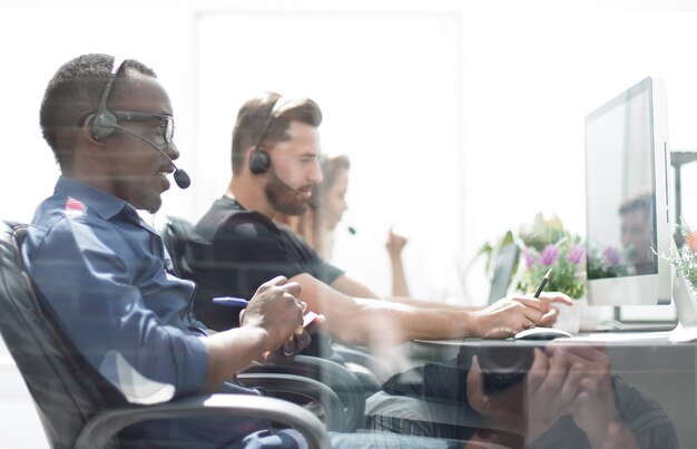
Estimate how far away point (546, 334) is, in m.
1.702
